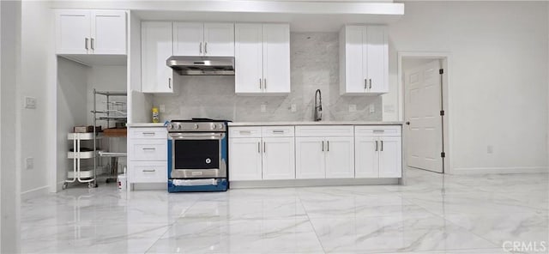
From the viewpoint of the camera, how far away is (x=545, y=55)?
4863mm

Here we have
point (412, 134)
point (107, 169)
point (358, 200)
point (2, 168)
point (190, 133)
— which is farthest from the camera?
point (412, 134)

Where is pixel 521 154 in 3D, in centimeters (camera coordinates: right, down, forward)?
(406, 46, 479)

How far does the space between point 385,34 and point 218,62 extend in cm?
235

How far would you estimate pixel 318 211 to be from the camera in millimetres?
2488

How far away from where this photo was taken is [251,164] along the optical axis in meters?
3.61

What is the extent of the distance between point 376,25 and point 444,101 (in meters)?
1.84

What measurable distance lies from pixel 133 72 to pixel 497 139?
5.62 m

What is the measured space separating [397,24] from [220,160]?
3.49 metres

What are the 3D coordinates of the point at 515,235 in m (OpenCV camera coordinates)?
(1.53, 0.69, 1.85)

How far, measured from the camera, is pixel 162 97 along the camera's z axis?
4.25 m

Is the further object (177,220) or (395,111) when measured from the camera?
(395,111)

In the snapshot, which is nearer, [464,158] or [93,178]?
[93,178]

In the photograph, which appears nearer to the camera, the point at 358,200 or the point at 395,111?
the point at 358,200

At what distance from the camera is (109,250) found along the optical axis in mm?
1682

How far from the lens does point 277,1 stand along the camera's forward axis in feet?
12.2

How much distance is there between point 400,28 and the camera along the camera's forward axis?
4629mm

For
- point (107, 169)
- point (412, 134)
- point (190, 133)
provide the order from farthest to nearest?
point (412, 134)
point (107, 169)
point (190, 133)

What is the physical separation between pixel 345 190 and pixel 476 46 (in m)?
3.46

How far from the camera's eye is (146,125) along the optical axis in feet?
11.6

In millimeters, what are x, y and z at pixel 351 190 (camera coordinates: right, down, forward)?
(916, 752, 3467)

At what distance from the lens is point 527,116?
15.8 ft

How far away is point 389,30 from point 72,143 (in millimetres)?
4889
